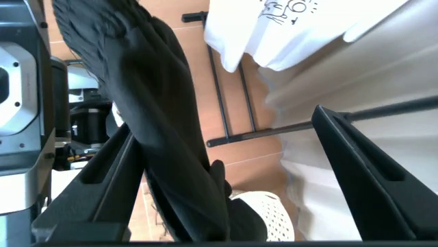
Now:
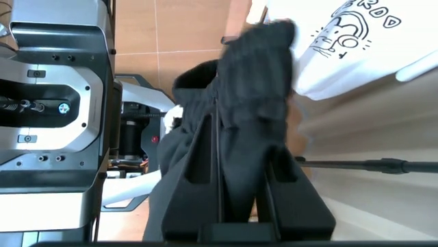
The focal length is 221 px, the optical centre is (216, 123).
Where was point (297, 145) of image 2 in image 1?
[266, 117]
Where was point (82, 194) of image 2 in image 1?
[24, 175]
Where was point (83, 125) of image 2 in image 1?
[17, 104]
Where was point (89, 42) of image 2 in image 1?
[10, 15]
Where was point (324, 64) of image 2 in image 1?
[279, 32]
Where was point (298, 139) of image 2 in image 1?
[267, 112]
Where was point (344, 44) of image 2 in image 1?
[294, 9]
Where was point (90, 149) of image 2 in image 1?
[30, 130]
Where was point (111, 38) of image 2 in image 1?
[41, 11]
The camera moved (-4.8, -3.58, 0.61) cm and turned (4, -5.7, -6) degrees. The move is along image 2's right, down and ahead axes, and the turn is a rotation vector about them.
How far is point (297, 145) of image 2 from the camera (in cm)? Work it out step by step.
Match in image 1: (266, 117)
Lens distortion: small
Corrected for the turn = (266, 117) rotated by (-4, 5.7, 6) degrees = (289, 139)
Shift in x = 289 - 297 = -8 px, too small to triangulate
Depth by eye ≈ 131.2 cm
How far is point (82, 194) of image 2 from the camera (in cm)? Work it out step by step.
Match in image 1: (24, 175)
Lens distortion: small
Corrected for the turn = (24, 175) rotated by (-4, 5.7, 6) degrees = (52, 169)
Shift in x = 52 - 82 = -30 px
Pixels from centre = 52 - 216 = -164 px
Depth = (focal length * move right - pixels from centre * move ahead) / shift = (221 * (-4.8) - (-164) * 0.61) / (-30) = (-1060.8 - (-100.04)) / (-30) = -960.76 / (-30) = 32.0 cm
